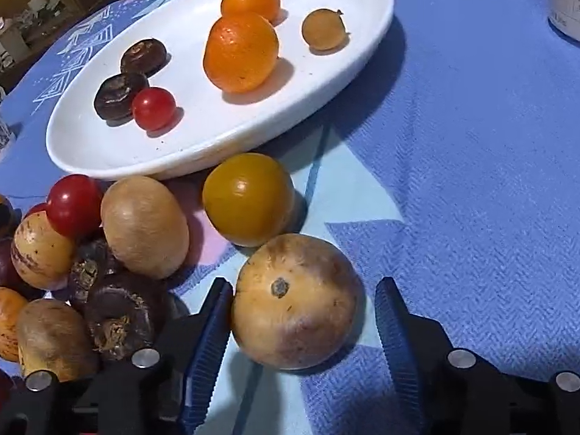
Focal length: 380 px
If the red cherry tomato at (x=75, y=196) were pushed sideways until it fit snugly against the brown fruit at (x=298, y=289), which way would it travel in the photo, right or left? right
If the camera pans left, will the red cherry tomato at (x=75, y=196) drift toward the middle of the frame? yes
